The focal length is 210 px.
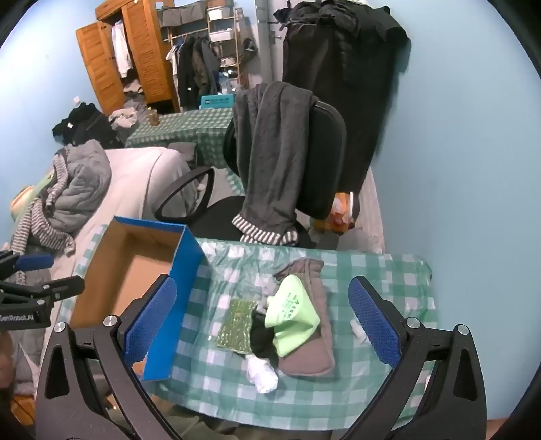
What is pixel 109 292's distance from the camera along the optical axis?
398mm

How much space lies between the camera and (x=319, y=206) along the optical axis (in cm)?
61.8

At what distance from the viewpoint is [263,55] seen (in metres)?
1.929

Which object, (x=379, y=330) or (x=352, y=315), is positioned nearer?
(x=379, y=330)

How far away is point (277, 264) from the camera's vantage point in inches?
17.49

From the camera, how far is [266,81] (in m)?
2.204

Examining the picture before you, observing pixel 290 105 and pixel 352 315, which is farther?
pixel 290 105

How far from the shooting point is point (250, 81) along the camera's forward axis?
2.093 m

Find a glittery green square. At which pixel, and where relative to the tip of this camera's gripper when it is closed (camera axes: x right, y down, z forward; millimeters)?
(237, 322), offset (-47, 153, 223)

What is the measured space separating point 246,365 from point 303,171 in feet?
1.754

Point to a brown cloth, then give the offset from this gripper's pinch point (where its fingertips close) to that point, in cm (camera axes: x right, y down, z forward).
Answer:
[314,352], offset (8.4, 17.9, 15.2)

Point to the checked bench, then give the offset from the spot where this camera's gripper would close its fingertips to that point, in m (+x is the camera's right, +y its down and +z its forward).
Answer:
(371, 271), offset (0.245, 0.080, 0.282)

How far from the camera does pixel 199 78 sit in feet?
5.575

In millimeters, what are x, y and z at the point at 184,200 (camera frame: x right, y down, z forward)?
(-528, -131, 1362)

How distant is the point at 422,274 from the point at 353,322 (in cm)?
22.0

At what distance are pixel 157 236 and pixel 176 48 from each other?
2205 mm

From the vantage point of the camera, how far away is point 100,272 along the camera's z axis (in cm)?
37.6

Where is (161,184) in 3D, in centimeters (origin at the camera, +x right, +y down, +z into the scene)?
(-59.5, -20.7, 112.3)

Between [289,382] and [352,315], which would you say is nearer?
[289,382]

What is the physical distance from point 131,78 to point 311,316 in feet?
9.919
